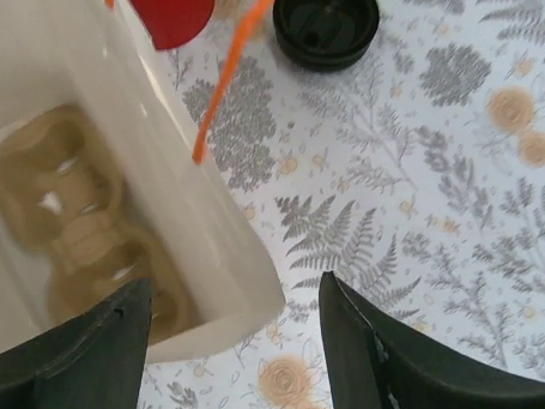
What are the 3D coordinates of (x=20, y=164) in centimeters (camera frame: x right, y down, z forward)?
(-20.2, -3.2, 36.4)

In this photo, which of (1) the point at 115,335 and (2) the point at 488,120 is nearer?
(1) the point at 115,335

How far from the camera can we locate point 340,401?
4.65 inches

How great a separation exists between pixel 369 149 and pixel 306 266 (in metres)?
0.122

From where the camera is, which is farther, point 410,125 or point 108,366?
point 410,125

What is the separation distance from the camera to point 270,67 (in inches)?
17.95

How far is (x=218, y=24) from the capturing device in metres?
0.465

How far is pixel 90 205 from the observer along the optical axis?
36.9cm

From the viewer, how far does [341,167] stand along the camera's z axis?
43.7 centimetres

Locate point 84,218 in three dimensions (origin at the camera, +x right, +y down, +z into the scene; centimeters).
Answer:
(-15.0, 1.1, 36.4)

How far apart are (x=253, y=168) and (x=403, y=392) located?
0.374 m

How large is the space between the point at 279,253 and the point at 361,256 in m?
0.072

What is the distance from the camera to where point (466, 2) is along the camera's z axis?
1.494 ft

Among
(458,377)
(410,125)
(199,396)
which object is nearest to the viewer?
(458,377)

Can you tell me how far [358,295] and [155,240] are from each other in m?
0.260

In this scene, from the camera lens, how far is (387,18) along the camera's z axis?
457 millimetres

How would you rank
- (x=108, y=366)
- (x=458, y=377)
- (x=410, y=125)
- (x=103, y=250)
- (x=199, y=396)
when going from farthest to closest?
(x=410, y=125) → (x=199, y=396) → (x=103, y=250) → (x=108, y=366) → (x=458, y=377)

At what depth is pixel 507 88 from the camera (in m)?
0.441

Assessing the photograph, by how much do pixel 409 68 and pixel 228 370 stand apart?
321 millimetres

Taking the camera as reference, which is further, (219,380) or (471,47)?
(471,47)

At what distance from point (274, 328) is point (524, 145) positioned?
274mm

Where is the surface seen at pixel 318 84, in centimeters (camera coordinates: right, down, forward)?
(4.2, -11.2, 45.2)

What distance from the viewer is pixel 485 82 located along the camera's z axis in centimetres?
44.3
